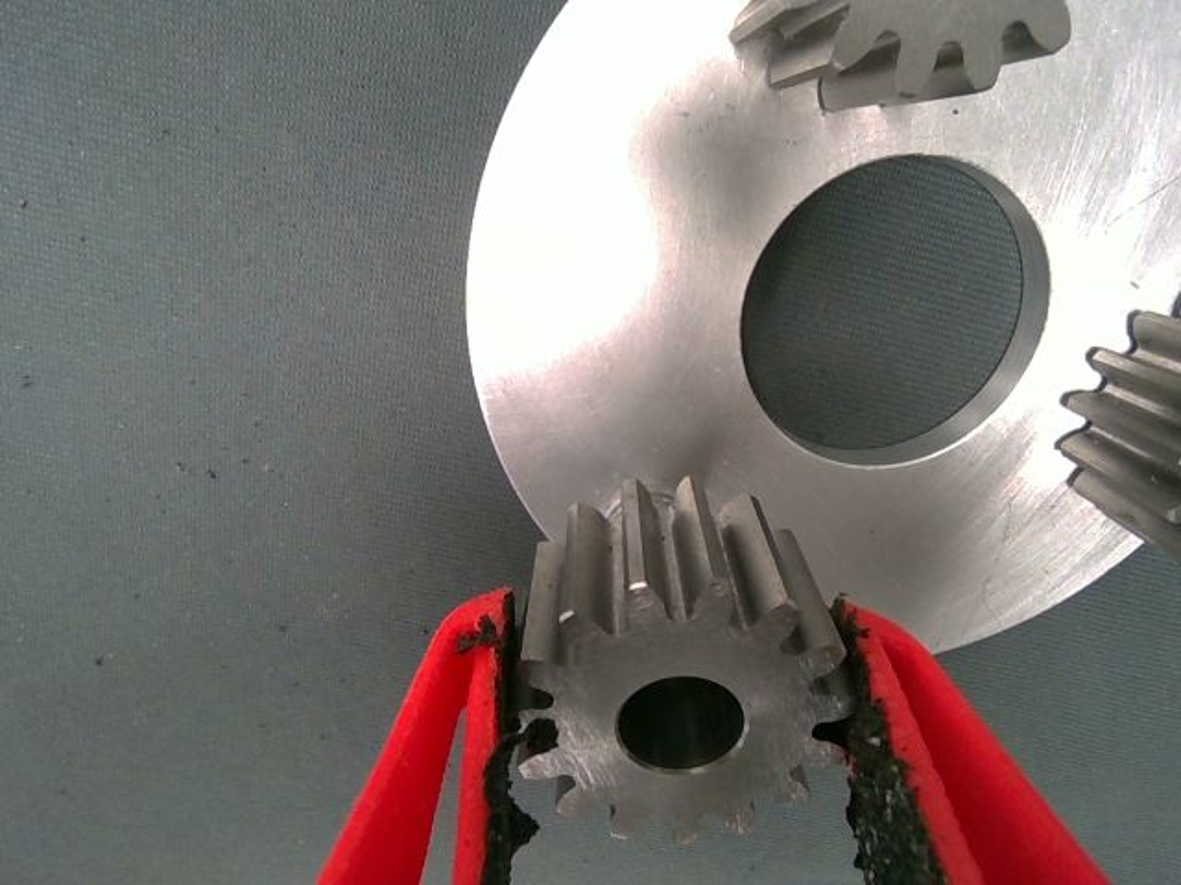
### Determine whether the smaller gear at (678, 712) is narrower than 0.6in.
nope

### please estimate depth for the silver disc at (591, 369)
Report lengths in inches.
4.6in

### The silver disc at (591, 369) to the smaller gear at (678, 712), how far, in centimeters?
5.5cm

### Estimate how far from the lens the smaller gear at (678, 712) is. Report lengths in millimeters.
89mm

